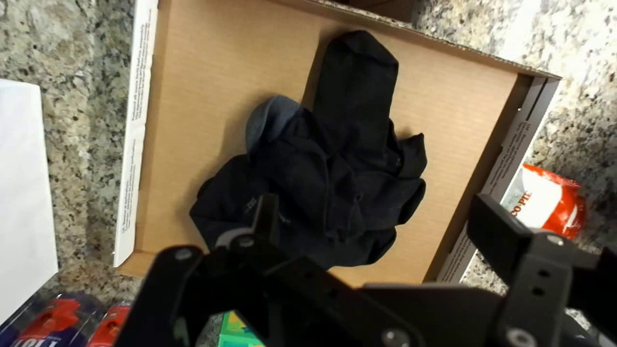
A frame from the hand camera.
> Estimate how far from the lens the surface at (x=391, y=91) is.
About 37.2 cm from the camera.
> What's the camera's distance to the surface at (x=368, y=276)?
Somewhere near 46.8 cm.
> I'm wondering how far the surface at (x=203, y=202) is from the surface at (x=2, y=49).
Around 24.1 cm, point to point.
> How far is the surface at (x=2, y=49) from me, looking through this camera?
Looks like 34.4 cm.
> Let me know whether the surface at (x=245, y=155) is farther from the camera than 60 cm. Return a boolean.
False
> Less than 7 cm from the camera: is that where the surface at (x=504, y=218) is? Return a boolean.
False
